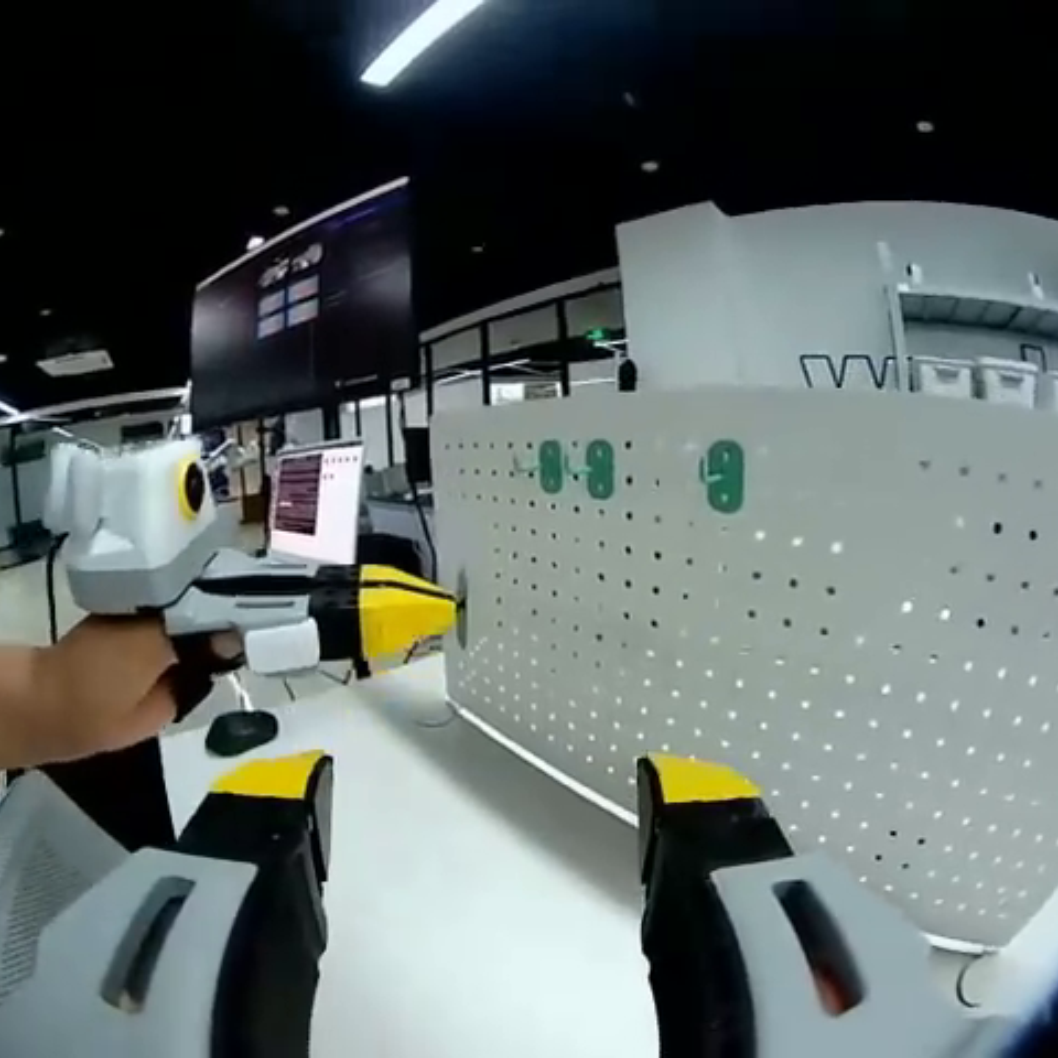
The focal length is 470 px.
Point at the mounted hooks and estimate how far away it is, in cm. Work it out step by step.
Position in the image: (600, 468)
Endpoints: (599, 439), (599, 499)
Size in the image = 499 − 439 = 60 px
Physical size ≈ 4.6 cm
Distance from the camera = focal length × physical size ÷ size in the image = 470 × 4.6 ÷ 60 = 36.0 cm
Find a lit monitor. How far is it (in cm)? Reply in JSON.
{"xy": [316, 503], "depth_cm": 85.9}
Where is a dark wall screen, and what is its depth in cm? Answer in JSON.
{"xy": [305, 298], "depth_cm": 66.8}
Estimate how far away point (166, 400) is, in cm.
495.4
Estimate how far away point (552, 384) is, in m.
4.196
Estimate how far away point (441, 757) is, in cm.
48.8
